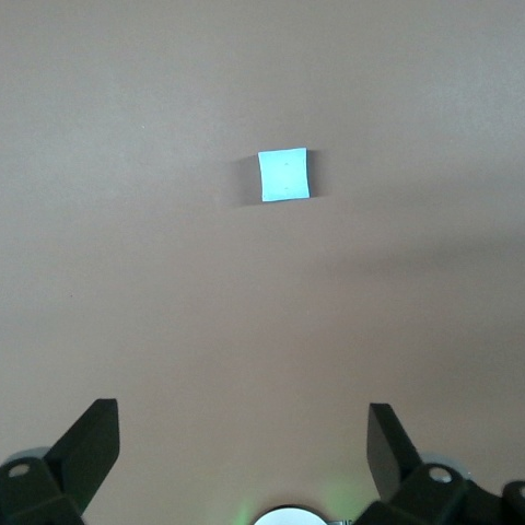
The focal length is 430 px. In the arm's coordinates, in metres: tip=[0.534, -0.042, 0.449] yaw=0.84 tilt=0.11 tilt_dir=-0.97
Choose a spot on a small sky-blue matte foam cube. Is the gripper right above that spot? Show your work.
Small sky-blue matte foam cube: pixel (282, 166)
Where the gripper would land: (271, 248)
Gap right in the picture ≈ 0.017 m
Gap up in the picture ≈ 0.111 m
Picture right, in the arm's axes = (cos(yaw), sin(yaw)) = (cos(0.84), sin(0.84)) = (0.667, 0.745)
Picture up, in the arm's axes = (-sin(yaw), cos(yaw)) = (-0.745, 0.667)
Move = gap right × picture right + gap up × picture up = 0.017 × (0.667, 0.745) + 0.111 × (-0.745, 0.667) = (-0.071, 0.087) m
Target = tip + move = (0.534, -0.042) + (-0.071, 0.087) = (0.463, 0.045) m
Length of the move = √((-0.071)² + 0.087²) = 0.112 m
Lined up (within 0.02 m)? 0.112 ≥ 0.02, so no
